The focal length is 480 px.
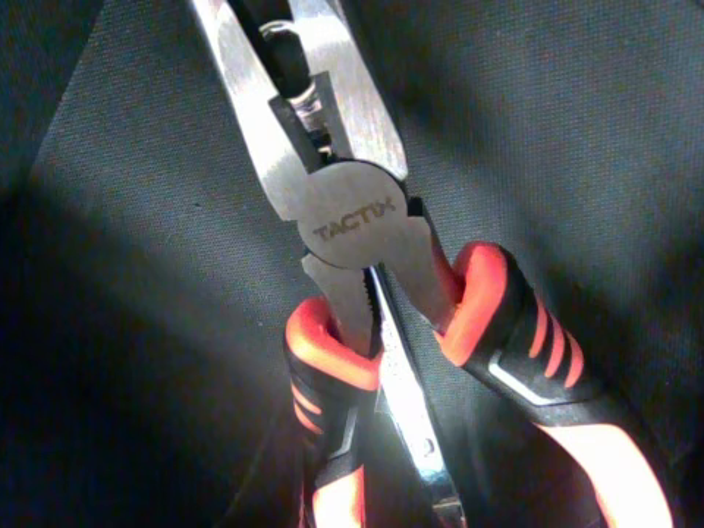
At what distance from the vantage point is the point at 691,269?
0.402 feet

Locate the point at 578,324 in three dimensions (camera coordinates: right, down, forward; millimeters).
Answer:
(60, 16, 129)

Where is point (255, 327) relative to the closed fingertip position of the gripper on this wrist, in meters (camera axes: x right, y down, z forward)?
(-0.024, -0.016, 0.042)

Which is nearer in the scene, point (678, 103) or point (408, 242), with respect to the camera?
point (408, 242)

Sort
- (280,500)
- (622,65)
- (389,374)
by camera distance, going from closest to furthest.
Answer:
(280,500) < (622,65) < (389,374)

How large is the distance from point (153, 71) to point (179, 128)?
0.048ft

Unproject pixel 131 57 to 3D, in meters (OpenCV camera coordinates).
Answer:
(-0.054, -0.051, 0.114)

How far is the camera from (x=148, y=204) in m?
0.126

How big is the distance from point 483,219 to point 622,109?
0.129 ft

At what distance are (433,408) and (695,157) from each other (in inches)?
3.63

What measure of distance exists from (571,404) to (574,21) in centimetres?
8.2

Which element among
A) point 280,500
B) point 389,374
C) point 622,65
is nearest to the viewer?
point 280,500

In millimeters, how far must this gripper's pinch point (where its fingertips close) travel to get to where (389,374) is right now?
43

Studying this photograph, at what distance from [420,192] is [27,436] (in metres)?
0.124

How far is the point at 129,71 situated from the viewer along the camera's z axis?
4.54 inches

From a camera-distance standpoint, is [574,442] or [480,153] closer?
[574,442]

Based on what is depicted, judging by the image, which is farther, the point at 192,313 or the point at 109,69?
the point at 192,313

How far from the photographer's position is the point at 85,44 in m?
0.114

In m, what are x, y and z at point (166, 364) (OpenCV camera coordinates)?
(-0.057, 0.031, 0.143)

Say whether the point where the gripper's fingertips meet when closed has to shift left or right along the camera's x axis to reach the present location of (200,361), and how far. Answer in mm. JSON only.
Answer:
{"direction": "left", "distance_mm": 42}

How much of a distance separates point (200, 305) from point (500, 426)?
0.094m

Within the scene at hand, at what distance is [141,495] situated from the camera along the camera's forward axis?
136mm

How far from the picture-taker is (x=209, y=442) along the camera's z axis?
0.151 m

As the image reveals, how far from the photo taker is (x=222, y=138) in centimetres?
12.0

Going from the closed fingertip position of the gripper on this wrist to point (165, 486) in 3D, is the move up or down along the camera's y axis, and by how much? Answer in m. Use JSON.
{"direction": "down", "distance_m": 0.034}

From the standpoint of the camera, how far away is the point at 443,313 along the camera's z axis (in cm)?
8.1

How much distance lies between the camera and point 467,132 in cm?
11.5
